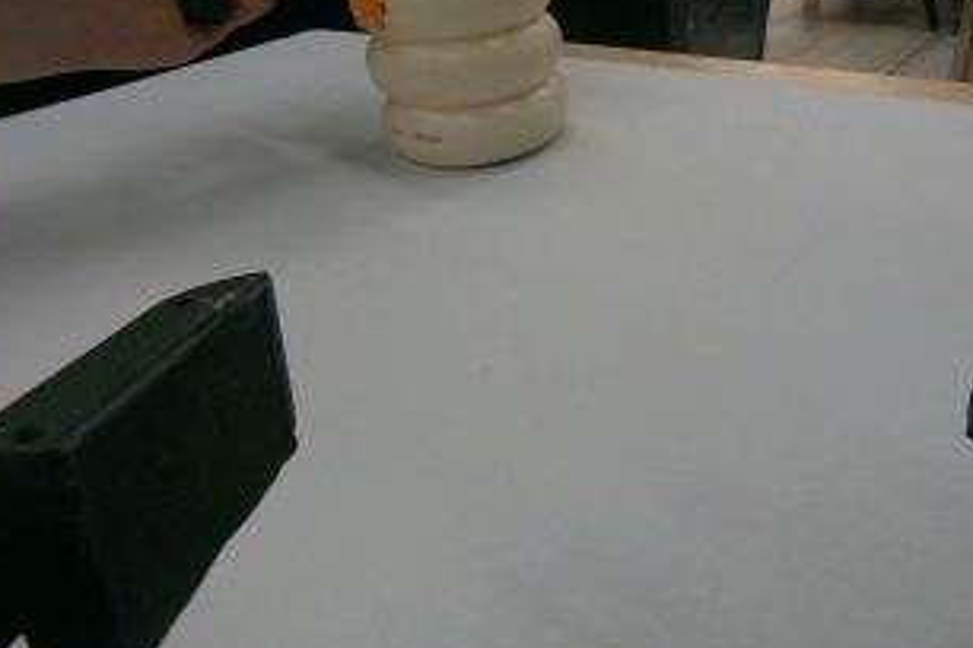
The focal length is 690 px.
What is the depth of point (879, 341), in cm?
22.0
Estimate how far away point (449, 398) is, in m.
0.217
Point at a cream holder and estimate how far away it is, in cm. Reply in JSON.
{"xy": [465, 39], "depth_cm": 32.9}
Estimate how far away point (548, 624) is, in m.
0.152
